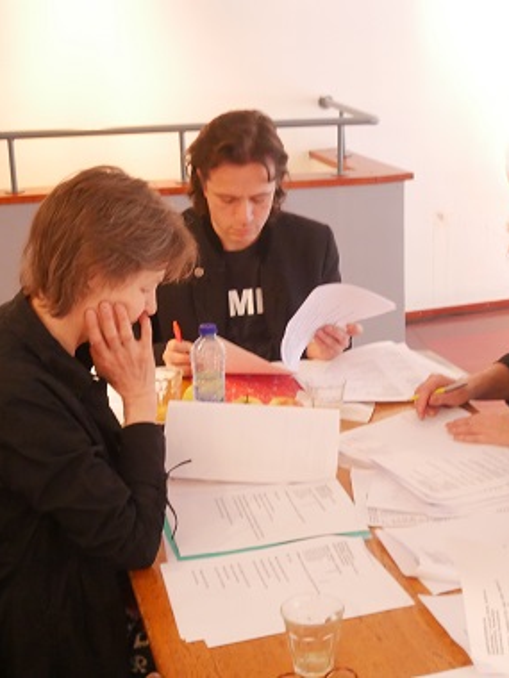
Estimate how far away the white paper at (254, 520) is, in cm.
202.4
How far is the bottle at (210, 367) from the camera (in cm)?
241.3
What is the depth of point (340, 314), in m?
2.616
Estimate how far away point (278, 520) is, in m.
2.015
